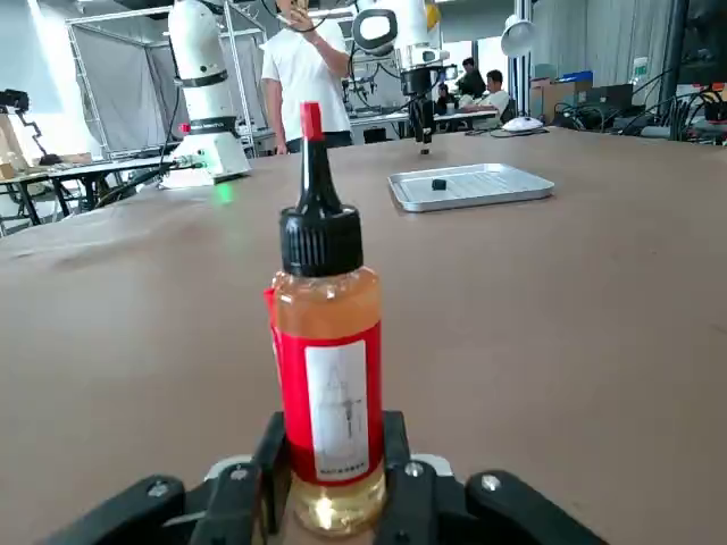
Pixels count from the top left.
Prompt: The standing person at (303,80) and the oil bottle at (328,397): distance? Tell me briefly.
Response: distance from the standing person at (303,80) to the oil bottle at (328,397) is roughly 2.452 m

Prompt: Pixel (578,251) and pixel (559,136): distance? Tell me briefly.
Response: distance from pixel (578,251) to pixel (559,136) is roughly 0.973 m

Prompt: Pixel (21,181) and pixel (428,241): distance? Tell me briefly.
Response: distance from pixel (21,181) to pixel (428,241) is roughly 3.158 m

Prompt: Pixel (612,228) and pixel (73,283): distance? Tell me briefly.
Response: distance from pixel (612,228) to pixel (73,283) is roughly 0.519 m

